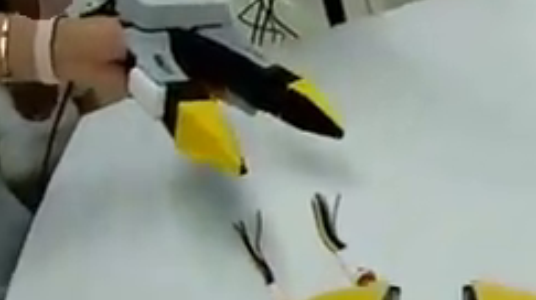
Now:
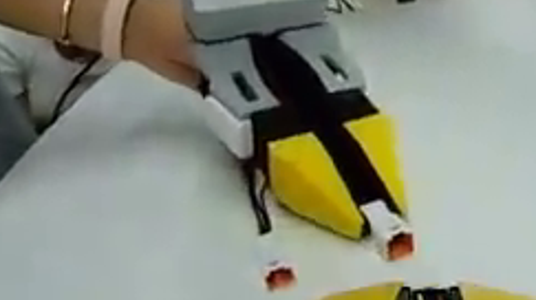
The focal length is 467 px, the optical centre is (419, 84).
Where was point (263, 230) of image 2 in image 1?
[268, 280]
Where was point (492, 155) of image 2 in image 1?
[434, 180]
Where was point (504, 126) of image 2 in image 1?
[440, 151]
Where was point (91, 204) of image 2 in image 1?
[112, 269]
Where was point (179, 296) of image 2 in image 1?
out of view
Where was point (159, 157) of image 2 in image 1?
[157, 216]
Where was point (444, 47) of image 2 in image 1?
[380, 71]
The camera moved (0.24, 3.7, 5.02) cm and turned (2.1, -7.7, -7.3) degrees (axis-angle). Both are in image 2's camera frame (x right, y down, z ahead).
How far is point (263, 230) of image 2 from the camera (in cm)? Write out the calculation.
Match in image 1: (268, 280)
Lens distortion: too large to triangulate
Depth ≈ 17.5 cm
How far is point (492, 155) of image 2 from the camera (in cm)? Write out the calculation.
Match in image 1: (434, 180)
Lens distortion: small
Without the rotation = (434, 180) rotated by (-2.1, 7.7, 7.3) degrees = (484, 204)
Parallax in y = 204 - 155 = 49 px
Pixels from centre = 204 - 84 = 120 px
Depth = (focal length × move down - pixels from centre × move ahead) / parallax = (467 × 3.7 - 120 × 5.02) / 49 = (1727.9 - 602.4) / 49 = 1125.5 / 49 = 23.0 cm
